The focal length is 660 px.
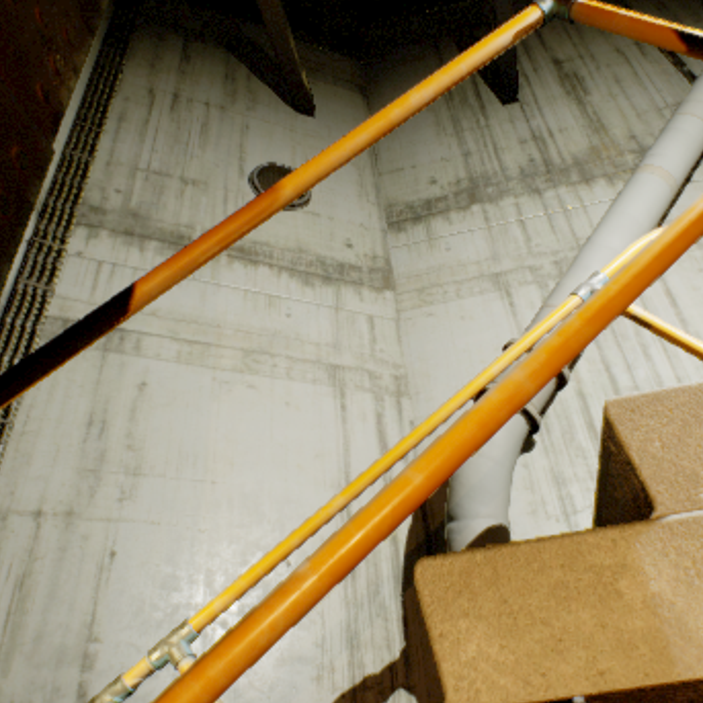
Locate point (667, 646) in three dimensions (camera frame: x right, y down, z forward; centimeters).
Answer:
(48, 44, 100)

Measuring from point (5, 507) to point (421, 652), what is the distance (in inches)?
137

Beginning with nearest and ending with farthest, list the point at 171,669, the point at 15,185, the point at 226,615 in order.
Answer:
1. the point at 15,185
2. the point at 171,669
3. the point at 226,615

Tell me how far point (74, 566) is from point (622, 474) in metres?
4.79

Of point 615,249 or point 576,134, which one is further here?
point 576,134

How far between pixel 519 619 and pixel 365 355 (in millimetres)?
6287

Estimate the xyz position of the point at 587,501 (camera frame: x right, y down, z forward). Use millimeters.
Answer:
(2202, 1367, 6125)

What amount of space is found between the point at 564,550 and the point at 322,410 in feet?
18.5

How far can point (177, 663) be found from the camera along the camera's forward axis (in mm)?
3005

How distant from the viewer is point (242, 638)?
4.14 ft

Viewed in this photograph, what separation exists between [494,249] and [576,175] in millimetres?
1668

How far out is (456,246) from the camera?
8.34 meters

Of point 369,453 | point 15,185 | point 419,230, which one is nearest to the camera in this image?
point 15,185

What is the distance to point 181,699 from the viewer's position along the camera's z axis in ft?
4.03

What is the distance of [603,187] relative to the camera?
8.30 m

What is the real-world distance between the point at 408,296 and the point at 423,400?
4.97 feet

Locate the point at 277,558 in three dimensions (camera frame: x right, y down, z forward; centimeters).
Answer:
(-34, 96, 318)

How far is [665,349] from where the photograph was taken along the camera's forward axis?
267 inches

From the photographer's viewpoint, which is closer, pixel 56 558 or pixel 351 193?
pixel 56 558

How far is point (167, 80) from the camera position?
8.99 metres

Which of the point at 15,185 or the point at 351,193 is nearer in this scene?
the point at 15,185

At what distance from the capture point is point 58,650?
4746mm

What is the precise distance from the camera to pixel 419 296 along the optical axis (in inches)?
316
